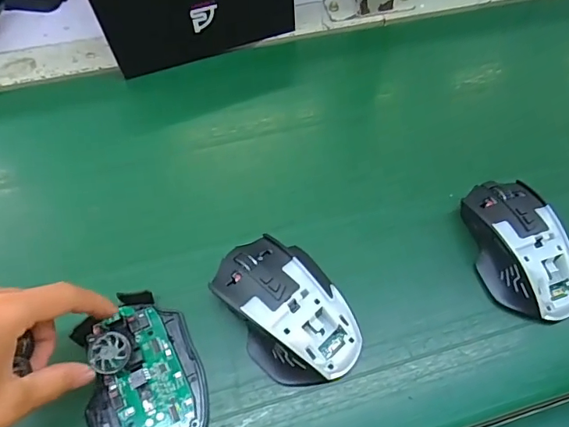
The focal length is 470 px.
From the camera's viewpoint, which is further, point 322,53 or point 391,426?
point 322,53

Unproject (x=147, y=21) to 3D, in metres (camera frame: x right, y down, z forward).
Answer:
(-0.124, -0.176, 0.439)

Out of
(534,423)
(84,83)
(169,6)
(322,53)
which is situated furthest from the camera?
(322,53)

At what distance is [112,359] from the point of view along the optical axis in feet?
1.041

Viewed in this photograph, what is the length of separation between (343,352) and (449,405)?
8.1 centimetres

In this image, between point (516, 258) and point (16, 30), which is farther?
point (16, 30)

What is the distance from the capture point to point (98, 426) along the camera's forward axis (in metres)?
0.315

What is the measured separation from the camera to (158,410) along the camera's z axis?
0.313 m

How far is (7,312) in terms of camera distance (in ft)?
0.830

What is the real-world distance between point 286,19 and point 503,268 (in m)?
0.331

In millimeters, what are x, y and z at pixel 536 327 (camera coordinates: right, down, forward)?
(186, 84, 329)

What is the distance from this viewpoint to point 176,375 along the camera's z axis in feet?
1.063

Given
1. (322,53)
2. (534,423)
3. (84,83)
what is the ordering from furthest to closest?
(322,53), (84,83), (534,423)

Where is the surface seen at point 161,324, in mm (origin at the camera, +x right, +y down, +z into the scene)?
(-87, 79, 343)

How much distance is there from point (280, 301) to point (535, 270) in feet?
0.599

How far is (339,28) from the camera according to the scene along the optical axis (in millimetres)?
508

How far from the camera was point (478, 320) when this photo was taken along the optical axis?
13.19 inches

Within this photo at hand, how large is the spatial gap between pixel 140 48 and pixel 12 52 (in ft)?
0.491

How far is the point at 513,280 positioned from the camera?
1.079 feet

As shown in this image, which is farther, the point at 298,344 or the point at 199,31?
the point at 199,31

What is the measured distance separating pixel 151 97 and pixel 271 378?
0.339 meters

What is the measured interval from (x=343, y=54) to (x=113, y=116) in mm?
271

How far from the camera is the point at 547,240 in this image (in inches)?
12.90
